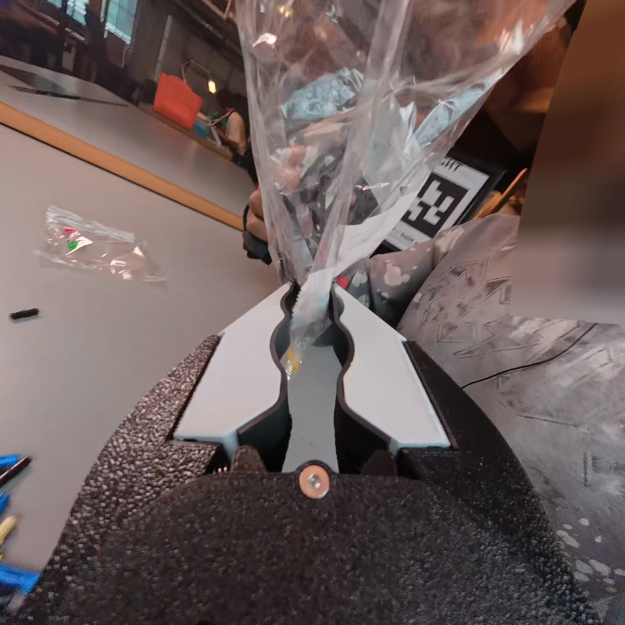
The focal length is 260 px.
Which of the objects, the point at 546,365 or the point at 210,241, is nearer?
the point at 546,365

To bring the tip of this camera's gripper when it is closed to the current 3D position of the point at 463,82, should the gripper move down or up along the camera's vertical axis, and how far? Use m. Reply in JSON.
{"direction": "up", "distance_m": 0.053}

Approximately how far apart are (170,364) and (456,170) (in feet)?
2.678

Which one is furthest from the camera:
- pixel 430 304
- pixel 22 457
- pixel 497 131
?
pixel 497 131

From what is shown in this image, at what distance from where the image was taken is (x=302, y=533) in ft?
0.147

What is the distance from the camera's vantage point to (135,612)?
37mm

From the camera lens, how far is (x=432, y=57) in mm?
73

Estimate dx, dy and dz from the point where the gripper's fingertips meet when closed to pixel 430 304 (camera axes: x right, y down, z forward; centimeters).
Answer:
(16.6, 0.3, 21.6)

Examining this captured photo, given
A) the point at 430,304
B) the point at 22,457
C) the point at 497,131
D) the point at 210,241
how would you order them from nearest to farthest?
the point at 22,457 → the point at 430,304 → the point at 210,241 → the point at 497,131

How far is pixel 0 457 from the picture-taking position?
0.132 meters

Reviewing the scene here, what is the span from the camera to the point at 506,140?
374.5cm

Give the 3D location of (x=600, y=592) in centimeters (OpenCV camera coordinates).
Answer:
(22.0, 21.4, 20.0)

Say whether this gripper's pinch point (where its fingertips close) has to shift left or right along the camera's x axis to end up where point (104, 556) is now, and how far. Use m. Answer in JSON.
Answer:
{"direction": "left", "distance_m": 0.033}

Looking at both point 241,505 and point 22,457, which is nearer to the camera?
point 241,505

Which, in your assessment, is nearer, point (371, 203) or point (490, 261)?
point (371, 203)

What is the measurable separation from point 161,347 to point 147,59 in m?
5.549

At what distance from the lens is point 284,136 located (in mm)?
92

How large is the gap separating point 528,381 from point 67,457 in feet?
1.179

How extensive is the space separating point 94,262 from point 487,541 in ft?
1.232

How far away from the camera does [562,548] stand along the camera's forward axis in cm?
21.3

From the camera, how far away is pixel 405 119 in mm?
81

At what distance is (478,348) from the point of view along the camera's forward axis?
291 mm

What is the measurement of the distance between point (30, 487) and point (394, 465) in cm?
18.6

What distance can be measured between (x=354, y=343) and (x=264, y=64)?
9.5 centimetres

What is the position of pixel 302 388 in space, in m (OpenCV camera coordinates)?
(-0.011, 0.087, 0.299)

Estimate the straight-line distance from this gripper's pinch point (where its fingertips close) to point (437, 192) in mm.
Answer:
747

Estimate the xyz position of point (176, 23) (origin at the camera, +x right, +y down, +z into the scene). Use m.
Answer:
(-1.912, -4.065, 3.690)
